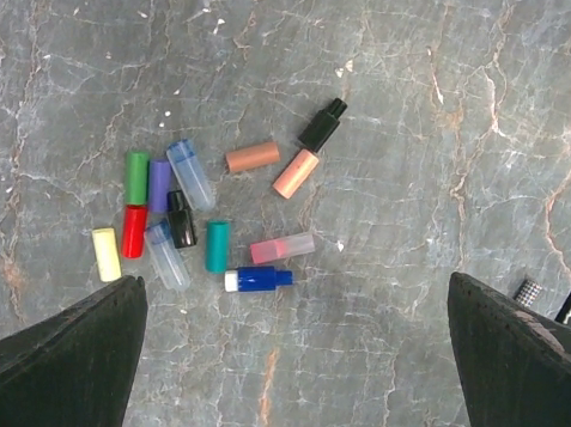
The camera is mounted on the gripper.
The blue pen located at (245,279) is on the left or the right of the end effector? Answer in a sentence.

In this image, the blue pen located at (245,279) sits on the gripper's left.

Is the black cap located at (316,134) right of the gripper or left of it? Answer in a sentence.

In the photo, the black cap located at (316,134) is found to the right of the gripper.

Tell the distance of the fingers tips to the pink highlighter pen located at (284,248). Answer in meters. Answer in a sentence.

The distance separating the pink highlighter pen located at (284,248) from the fingertips is 0.167 meters.

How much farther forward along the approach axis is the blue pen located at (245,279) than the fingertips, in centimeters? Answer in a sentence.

Only counting the approach direction, the blue pen located at (245,279) is forward of the fingertip plane by 9.1 centimeters.

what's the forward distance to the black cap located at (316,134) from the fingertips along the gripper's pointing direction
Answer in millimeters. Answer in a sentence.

Measured along the approach axis, the fingertips are short of the black cap located at (316,134) by 150 millimeters.

